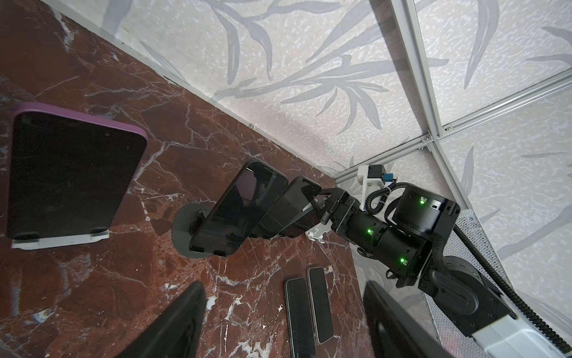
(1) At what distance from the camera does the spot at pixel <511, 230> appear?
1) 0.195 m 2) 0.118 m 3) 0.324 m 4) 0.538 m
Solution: 4
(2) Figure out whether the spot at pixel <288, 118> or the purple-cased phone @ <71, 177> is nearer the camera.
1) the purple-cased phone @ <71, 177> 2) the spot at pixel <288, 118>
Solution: 1
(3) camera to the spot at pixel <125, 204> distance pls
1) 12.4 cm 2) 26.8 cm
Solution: 2
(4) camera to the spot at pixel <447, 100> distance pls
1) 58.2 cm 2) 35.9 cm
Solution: 1
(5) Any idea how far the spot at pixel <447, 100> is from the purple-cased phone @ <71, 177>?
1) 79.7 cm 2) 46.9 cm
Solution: 1
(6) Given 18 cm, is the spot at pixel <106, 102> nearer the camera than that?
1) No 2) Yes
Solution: 1
